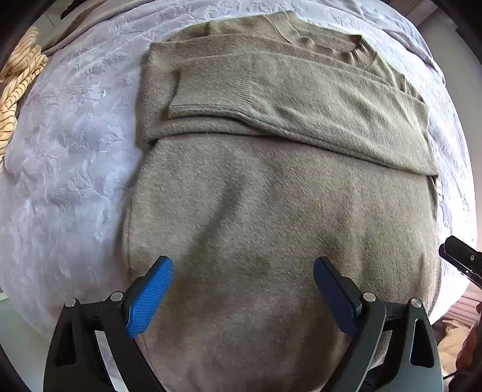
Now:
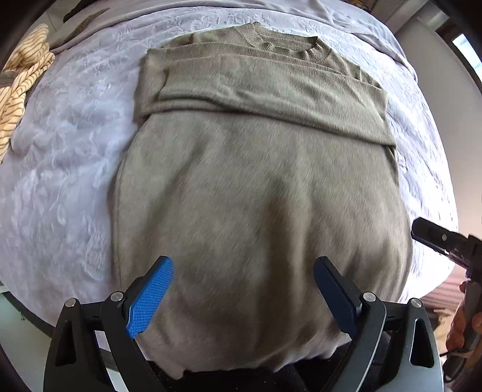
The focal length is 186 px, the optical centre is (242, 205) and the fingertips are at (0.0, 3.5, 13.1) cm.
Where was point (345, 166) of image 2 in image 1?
[395, 210]
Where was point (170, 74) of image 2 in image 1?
[182, 77]
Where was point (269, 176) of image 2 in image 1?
[322, 233]
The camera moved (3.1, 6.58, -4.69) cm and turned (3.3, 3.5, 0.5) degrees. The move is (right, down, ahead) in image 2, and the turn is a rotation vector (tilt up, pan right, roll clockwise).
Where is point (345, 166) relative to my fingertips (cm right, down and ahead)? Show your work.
Match in image 1: (395, 210)
Lens distortion: too large to triangulate
Depth by eye ~ 22.1 cm
Right of the camera ~ 13.9 cm
Down from the camera ~ -5.3 cm
Offset = (right, down, depth) - fingertips = (13.9, -5.3, 22.1) - (0.0, 3.5, 13.1) = (13.9, -8.8, 9.0) cm
Between the fingers? no
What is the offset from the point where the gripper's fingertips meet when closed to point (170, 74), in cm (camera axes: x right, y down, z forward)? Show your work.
Match in image 1: (182, 77)
Lens distortion: too large to triangulate
Depth by eye ~ 20.4 cm
Right of the camera ~ -10.5 cm
Down from the camera ~ -18.9 cm
Offset = (right, down, depth) - fingertips = (-10.5, -18.9, 20.4) - (0.0, 3.5, 13.1) = (-10.5, -22.4, 7.3) cm
Between the fingers? no
